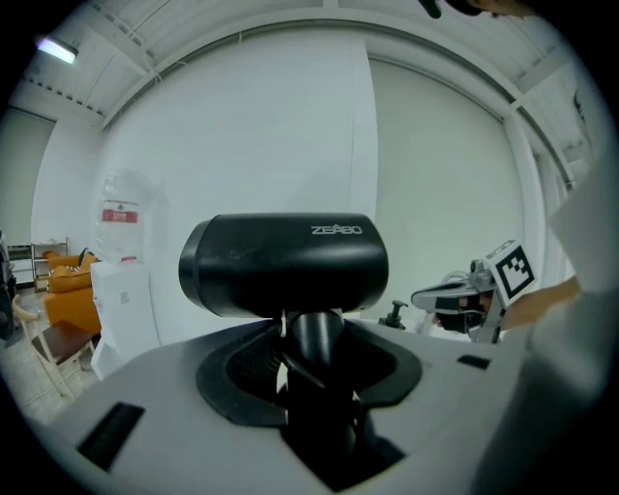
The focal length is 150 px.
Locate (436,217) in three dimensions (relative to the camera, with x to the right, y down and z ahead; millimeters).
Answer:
(677, -163, 626)

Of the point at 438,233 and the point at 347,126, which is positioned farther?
the point at 438,233

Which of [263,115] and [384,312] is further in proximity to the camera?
[384,312]

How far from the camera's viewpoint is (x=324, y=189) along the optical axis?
0.48 metres

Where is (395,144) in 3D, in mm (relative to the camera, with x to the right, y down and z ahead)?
(464, -561, 630)

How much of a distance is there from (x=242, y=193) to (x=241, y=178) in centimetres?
6.6

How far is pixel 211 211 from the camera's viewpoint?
0.52 meters

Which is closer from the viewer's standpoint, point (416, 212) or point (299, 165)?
point (299, 165)

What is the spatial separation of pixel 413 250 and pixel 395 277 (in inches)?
6.54

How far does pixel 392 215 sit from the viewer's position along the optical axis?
64.3 cm

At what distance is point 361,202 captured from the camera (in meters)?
0.47

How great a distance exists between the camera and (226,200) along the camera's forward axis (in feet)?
1.69

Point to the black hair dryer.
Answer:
[285, 267]

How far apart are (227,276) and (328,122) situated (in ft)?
2.16

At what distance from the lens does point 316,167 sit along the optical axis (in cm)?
48.0

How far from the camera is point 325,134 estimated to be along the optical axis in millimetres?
474

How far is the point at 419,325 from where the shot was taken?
44.2cm

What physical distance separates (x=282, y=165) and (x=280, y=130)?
17.5 cm
